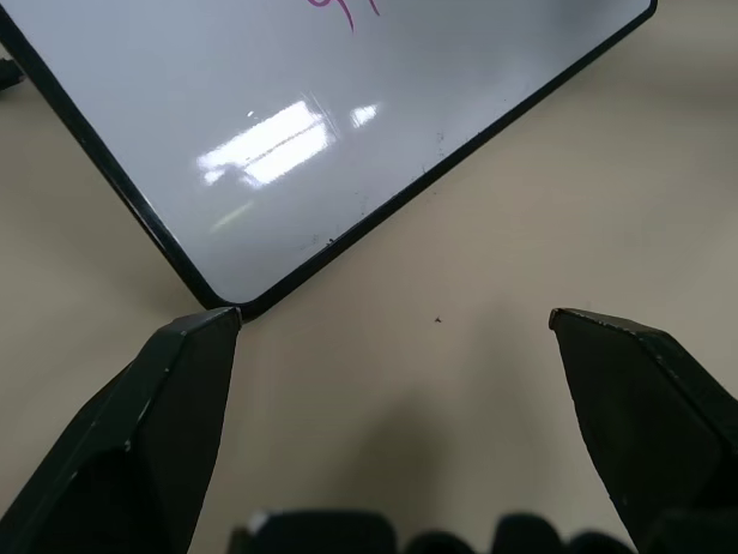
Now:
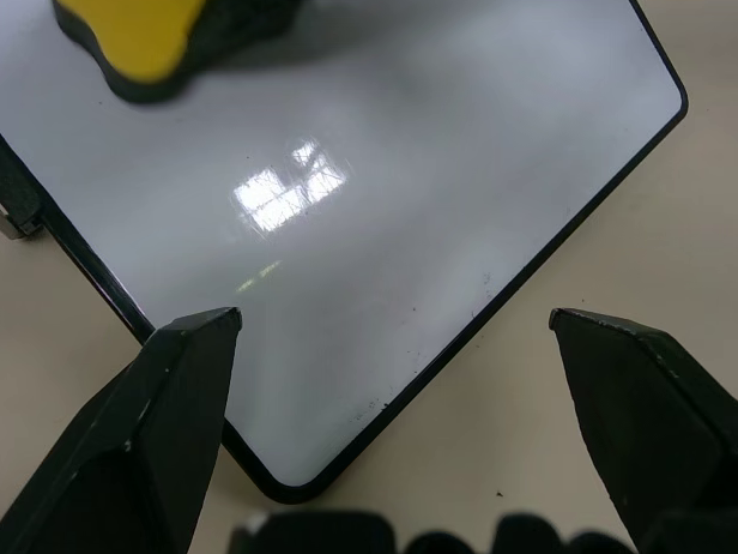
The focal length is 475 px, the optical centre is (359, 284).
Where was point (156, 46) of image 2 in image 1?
out of view
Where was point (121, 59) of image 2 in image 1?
out of view
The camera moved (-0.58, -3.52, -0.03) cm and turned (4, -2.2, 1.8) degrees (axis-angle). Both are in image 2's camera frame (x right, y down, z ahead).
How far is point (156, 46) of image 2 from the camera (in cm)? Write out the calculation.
Same point in image 1: out of view, so can't triangulate
Depth ≈ 11.0 cm
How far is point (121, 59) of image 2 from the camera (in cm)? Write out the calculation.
Same point in image 1: out of view, so can't triangulate
Depth ≈ 10.9 cm
